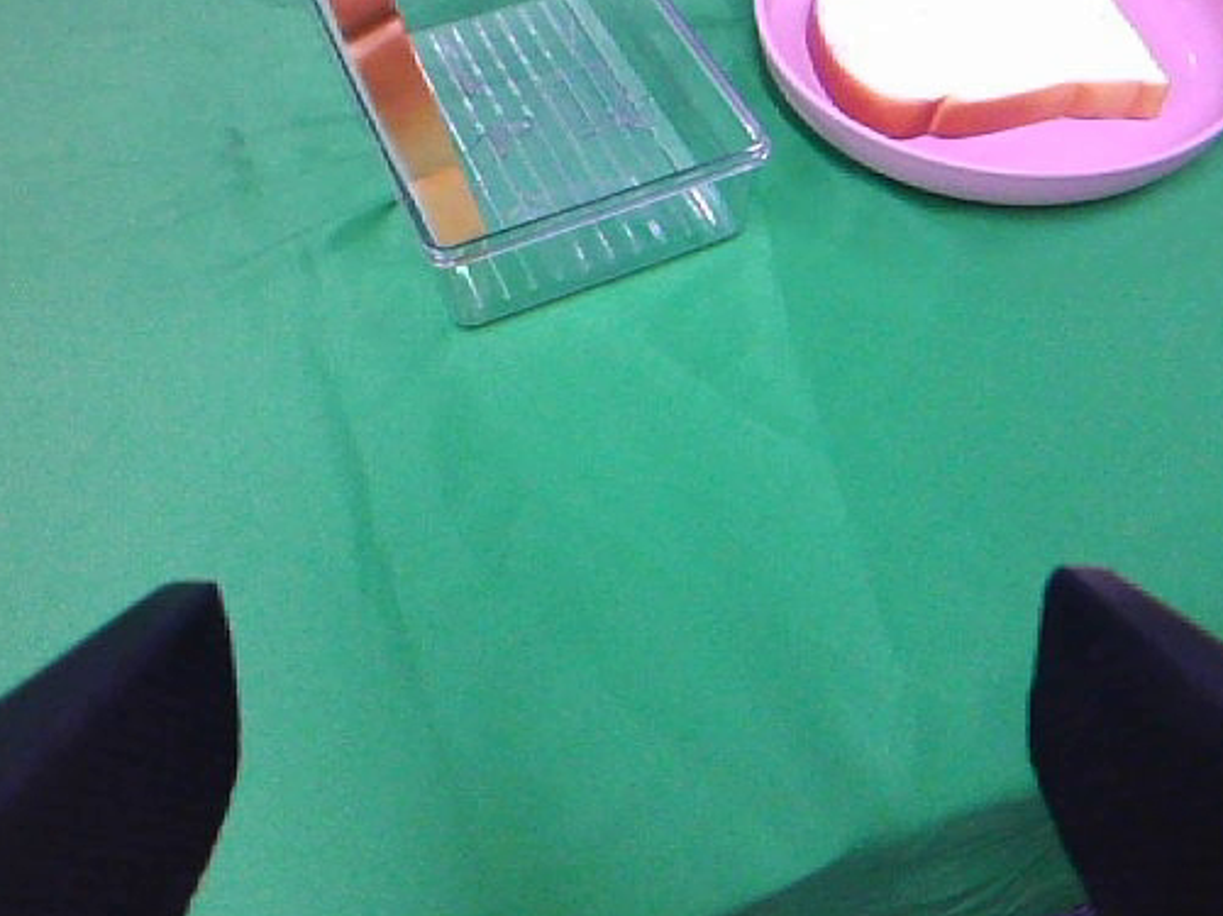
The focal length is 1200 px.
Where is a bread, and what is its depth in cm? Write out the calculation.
Pixel: (972, 35)
Edges: (812, 51), (1125, 20)
Apparent size = √((1125 - 812)² + (51 - 20)²) = 315 px
Real size ≈ 13.3 cm
Depth = focal length × real size / apparent size = 1200 × 13.3 / 315 = 50.7 cm
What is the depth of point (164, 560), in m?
0.395
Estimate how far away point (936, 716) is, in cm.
36.1
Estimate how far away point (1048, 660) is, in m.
0.117
